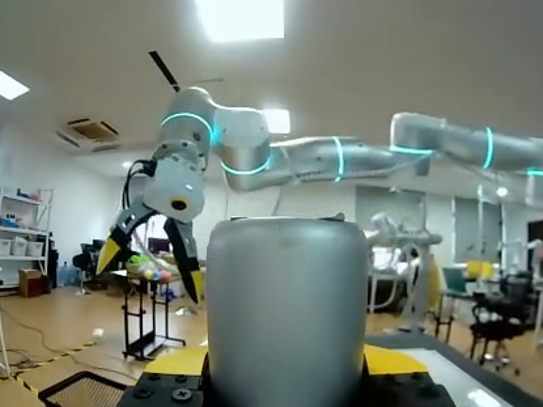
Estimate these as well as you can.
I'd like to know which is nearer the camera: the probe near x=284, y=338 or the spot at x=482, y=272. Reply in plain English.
Of the probe near x=284, y=338 and the spot at x=482, y=272, the one in front from the camera's view is the probe near x=284, y=338.
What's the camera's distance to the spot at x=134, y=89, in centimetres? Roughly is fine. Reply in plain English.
The spot at x=134, y=89 is at a depth of 264 cm.
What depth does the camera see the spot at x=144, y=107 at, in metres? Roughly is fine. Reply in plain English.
Measured from the camera, the spot at x=144, y=107 is 3.08 m away.
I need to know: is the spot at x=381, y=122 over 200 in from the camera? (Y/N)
N
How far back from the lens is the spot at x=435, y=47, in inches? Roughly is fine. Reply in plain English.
The spot at x=435, y=47 has a depth from the camera of 68 in.
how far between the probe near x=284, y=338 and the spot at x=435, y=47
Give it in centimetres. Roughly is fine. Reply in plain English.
Between the probe near x=284, y=338 and the spot at x=435, y=47, the distance is 249 cm.
